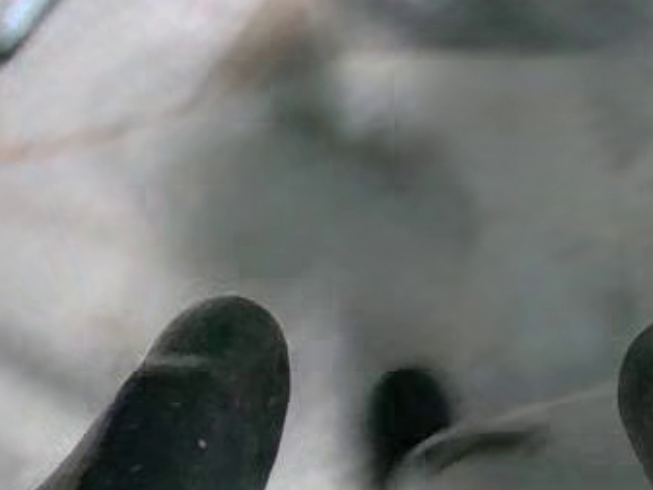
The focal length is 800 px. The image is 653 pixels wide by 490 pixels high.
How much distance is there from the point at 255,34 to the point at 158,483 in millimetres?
677

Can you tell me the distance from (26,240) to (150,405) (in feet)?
2.232

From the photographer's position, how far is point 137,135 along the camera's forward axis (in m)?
0.707

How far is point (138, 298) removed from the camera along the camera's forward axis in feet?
2.269

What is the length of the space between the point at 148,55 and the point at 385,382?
34.8 centimetres

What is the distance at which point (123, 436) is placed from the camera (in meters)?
0.068

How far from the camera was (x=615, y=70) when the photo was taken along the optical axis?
760 mm

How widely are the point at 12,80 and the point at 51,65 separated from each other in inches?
1.45

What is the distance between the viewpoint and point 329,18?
2.320 feet

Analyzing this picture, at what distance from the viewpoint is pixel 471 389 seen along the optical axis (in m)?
0.644

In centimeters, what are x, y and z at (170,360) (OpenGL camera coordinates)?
(-1.5, -1.1, -8.0)

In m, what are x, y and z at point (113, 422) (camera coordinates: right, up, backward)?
(-0.018, -0.016, -0.071)

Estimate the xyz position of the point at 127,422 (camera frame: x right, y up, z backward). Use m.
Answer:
(-0.017, -0.015, -0.070)

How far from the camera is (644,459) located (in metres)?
0.095

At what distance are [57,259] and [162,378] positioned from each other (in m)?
0.662

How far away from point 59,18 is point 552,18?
45.0cm

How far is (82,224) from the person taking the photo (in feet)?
2.310

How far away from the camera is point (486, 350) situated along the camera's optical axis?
2.142 feet
